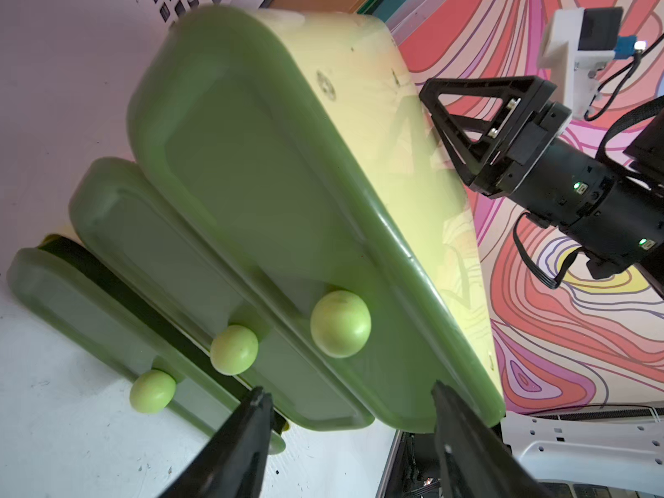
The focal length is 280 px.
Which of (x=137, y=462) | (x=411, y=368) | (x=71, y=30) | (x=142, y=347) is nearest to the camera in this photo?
(x=411, y=368)

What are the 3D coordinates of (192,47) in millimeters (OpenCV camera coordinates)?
(-37, -50, 76)

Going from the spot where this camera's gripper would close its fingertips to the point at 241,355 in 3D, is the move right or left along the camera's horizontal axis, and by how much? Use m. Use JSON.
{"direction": "left", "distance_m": 0.050}

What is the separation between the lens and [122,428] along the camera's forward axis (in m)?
0.200

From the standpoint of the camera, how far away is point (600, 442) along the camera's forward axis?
1.039 ft

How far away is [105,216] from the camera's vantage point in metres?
0.129

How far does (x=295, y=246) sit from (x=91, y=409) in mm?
194

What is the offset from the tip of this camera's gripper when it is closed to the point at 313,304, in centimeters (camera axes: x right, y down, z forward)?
(-1.4, -2.8, 2.1)

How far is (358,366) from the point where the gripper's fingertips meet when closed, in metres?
0.032

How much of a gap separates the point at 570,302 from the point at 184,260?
69.9 centimetres

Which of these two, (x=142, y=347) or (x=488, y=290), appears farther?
(x=488, y=290)

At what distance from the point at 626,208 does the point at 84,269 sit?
1.189 ft

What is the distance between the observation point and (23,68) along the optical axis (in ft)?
0.740

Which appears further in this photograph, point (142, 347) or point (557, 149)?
point (557, 149)

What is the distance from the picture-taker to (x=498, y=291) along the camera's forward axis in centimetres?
59.3

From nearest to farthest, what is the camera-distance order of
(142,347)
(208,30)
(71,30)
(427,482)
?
(208,30) < (142,347) < (71,30) < (427,482)

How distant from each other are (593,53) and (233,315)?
1.037 feet

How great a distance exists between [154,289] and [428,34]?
61.0 centimetres

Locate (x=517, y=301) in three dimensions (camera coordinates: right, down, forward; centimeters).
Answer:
(40.6, 10.7, 58.3)

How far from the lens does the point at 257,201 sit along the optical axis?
9.6cm

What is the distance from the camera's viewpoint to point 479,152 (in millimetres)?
212

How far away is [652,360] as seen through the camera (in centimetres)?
51.0

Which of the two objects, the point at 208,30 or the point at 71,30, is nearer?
the point at 208,30

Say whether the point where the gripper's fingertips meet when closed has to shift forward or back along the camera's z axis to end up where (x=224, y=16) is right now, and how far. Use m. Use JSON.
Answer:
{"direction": "back", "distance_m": 0.024}

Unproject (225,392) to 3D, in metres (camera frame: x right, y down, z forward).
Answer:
(-0.066, 0.084, 0.181)

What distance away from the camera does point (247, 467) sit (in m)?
0.081

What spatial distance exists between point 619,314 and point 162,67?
2.521 feet
